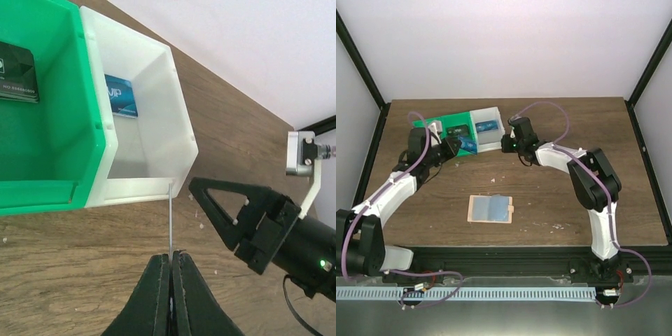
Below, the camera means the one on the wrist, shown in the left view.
In this photo, does the white tray @ [153, 119] lie less than 70 cm from the point the shot was taken from? (Y/N) Y
What depth does the camera see the point at [118, 297] at? approx. 27.1 cm
Figure out the depth difference between the point at [190, 188] and the closer point at [83, 88] approx. 5.3 cm
i need the depth for the point at [220, 146] approx. 50.2 cm
